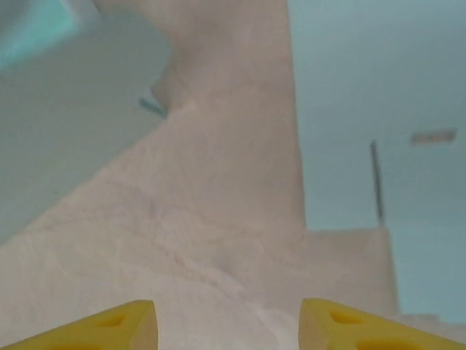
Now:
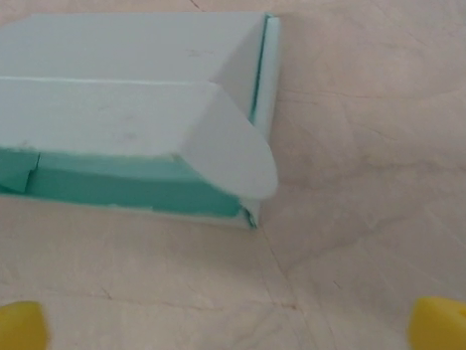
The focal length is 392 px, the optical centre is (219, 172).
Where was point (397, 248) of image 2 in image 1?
out of view
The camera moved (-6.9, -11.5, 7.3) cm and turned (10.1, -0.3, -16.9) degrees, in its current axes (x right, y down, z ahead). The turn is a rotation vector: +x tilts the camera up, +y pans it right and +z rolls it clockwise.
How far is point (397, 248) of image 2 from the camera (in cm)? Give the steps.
In image 1: out of view, so can't triangulate
Depth by eye ≈ 18.6 cm
